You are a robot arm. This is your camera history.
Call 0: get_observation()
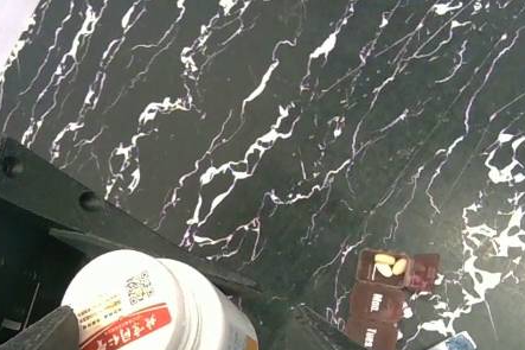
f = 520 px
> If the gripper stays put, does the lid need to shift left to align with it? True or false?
false
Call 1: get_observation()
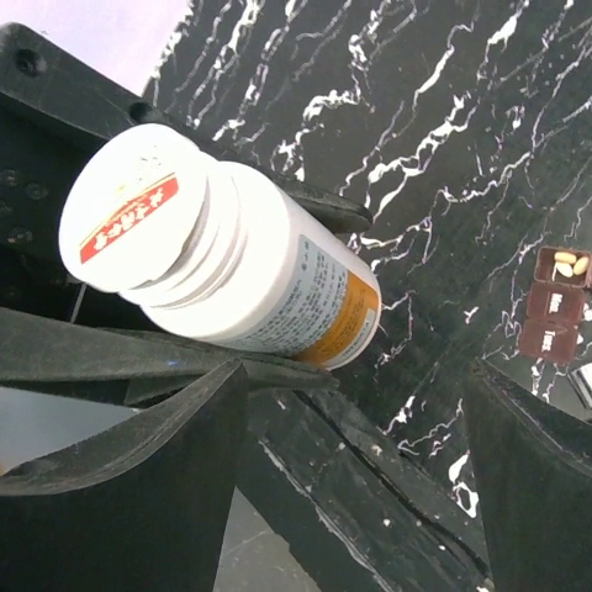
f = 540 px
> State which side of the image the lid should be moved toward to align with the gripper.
right
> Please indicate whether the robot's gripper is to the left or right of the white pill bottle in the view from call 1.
right
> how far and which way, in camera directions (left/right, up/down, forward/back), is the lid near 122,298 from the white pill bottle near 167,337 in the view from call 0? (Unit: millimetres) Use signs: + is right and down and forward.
(-13, -10, 6)
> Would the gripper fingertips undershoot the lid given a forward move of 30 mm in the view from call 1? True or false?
false
